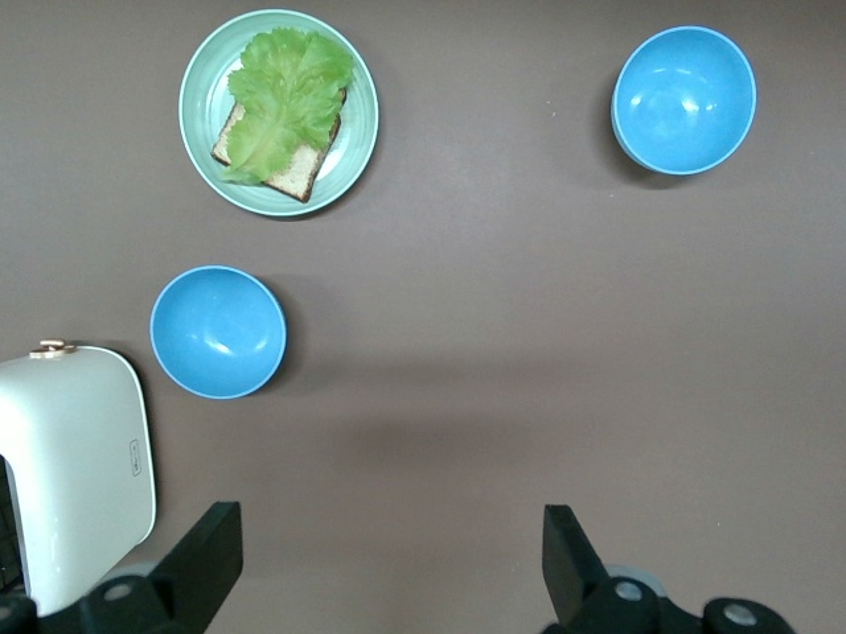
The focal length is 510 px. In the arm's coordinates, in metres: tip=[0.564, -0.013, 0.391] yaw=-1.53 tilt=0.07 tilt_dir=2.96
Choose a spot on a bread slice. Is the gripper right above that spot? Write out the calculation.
Bread slice: at (295, 181)
Going straight down, the gripper lands at: (423, 324)
Offset right in the picture ≈ -0.125 m
Offset up in the picture ≈ 0.153 m
Picture right, in the arm's axes = (cos(yaw), sin(yaw)) = (cos(-1.53), sin(-1.53)) = (0.041, -0.999)
Picture up, in the arm's axes = (-sin(yaw), cos(yaw)) = (0.999, 0.041)
Move = offset right · picture right + offset up · picture up = -0.125 · (0.041, -0.999) + 0.153 · (0.999, 0.041) = (0.148, 0.131) m
New position = tip + move = (0.564, -0.013) + (0.148, 0.131) = (0.712, 0.118) m
Length of the move = √(0.148² + 0.131²) = 0.198 m
Lined up (within 0.02 m)? 0.198 ≥ 0.02, so no
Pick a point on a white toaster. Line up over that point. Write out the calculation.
White toaster: at (74, 439)
Going straight down, the gripper lands at: (423, 324)
Offset right in the picture ≈ -0.308 m
Offset up in the picture ≈ -0.076 m
Picture right, in the arm's axes = (cos(yaw), sin(yaw)) = (cos(-1.53), sin(-1.53)) = (0.041, -0.999)
Picture up, in the arm's axes = (-sin(yaw), cos(yaw)) = (0.999, 0.041)
Move = offset right · picture right + offset up · picture up = -0.308 · (0.041, -0.999) + (-0.076) · (0.999, 0.041) = (-0.089, 0.305) m
New position = tip + move = (0.564, -0.013) + (-0.089, 0.305) = (0.475, 0.292) m
Length of the move = √((-0.089)² + 0.305²) = 0.318 m
Lined up to begin with (within 0.02 m)? 0.318 ≥ 0.02, so no
